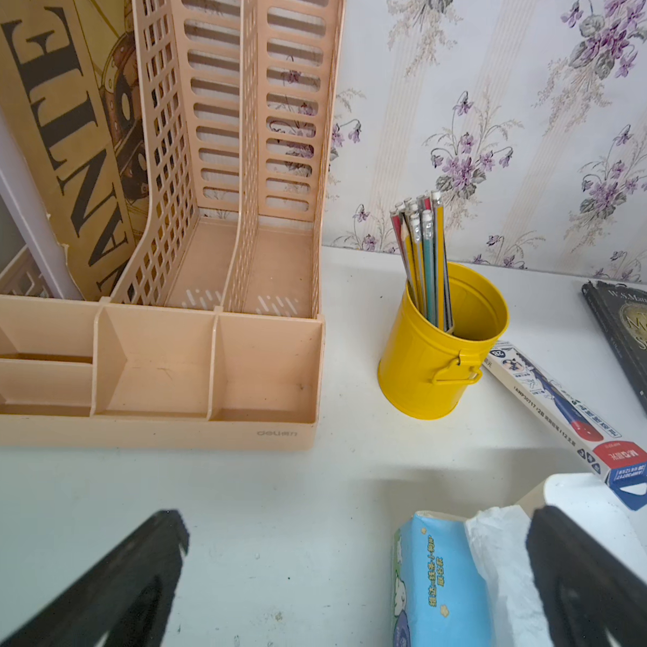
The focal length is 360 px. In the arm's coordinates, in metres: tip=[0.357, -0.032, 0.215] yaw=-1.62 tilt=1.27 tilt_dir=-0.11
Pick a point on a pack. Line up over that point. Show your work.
Pack: at (442, 577)
Spot straight below the gripper: (301, 637)
Error right in the picture ~ 0.080 m
Error up in the picture ~ 0.023 m
Picture right, in the arm's axes = (cos(yaw), sin(yaw)) = (cos(-1.62), sin(-1.62)) = (-0.049, -0.999)
Picture up, in the arm's axes = (-sin(yaw), cos(yaw)) = (0.999, -0.049)
Move = error right * picture right + error up * picture up = 0.080 * (-0.049, -0.999) + 0.023 * (0.999, -0.049) = (0.019, -0.081) m
New position = tip + move = (0.357, -0.032) + (0.019, -0.081) = (0.376, -0.113) m
Length of the move = sqrt(0.019**2 + (-0.081)**2) = 0.083 m
Lined up before the move (within 0.02 m)? 0.083 >= 0.02, so no
